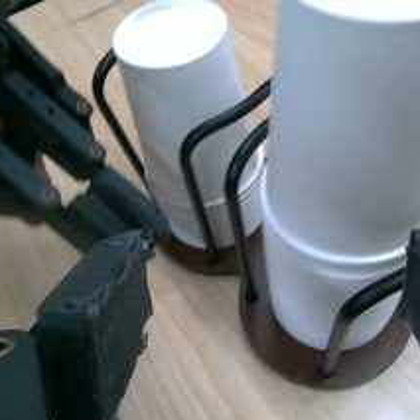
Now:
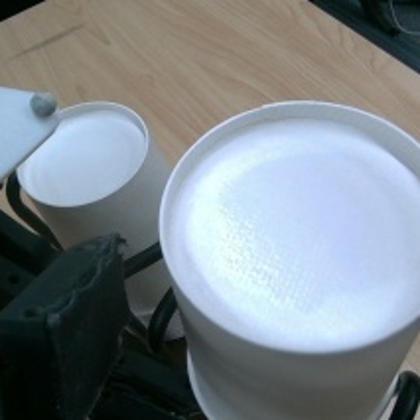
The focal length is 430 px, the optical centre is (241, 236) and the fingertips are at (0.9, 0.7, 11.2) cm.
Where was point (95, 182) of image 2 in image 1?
[178, 53]
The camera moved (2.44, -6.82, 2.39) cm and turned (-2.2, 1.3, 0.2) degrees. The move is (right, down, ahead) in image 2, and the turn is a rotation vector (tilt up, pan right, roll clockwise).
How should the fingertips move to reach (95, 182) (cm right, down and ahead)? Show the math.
Same point in image 1: (178, 53)
Lens distortion: small
Corrected for the turn = (178, 53) rotated by (2.2, -1.3, -0.2) degrees = (166, 33)
Shift in y = 33 - 182 = -149 px
Pixels from centre = 33 - 236 = -203 px
Depth = (focal length · move down - pixels from centre · move ahead) / shift = (430 · (-6.82) - (-203) · 2.39) / (-149) = (-2932.6 - (-485.17)) / (-149) = -2447.43 / (-149) = 16.4 cm
Right of the camera = (x - centre x) · depth / focal length = (95 - 241) · 16.4 / 430 = -5.6 cm
Down from the camera = (y - centre y) · depth / focal length = (182 - 236) · 16.4 / 430 = -2.1 cm
Offset = (right, down, depth) - fingertips = (-5.6, -2.1, 16.4) - (0.9, 0.7, 11.2) = (-6.5, -2.8, 5.2) cm
Would the fingertips close on that exact spot? no
